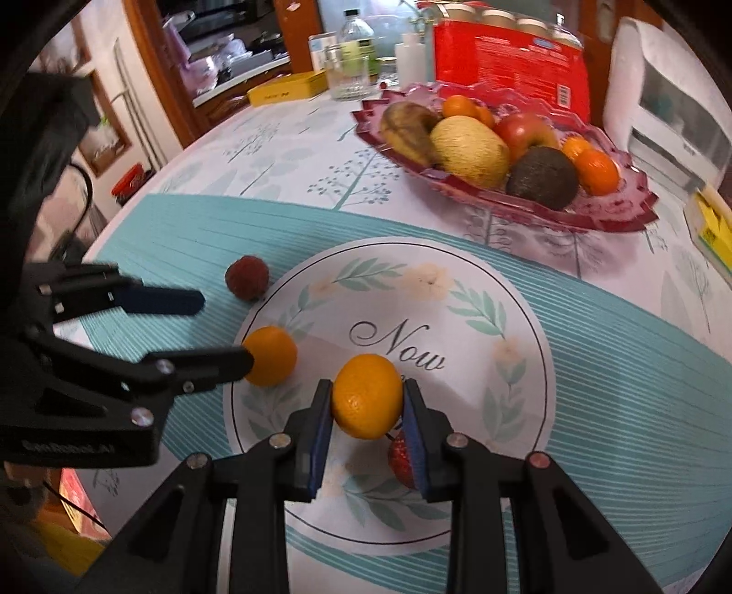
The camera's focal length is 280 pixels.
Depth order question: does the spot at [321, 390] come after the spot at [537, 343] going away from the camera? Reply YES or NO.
NO.

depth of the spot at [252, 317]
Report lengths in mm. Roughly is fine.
Its depth is about 183 millimeters.

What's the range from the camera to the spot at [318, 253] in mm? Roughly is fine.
204 millimeters from the camera.

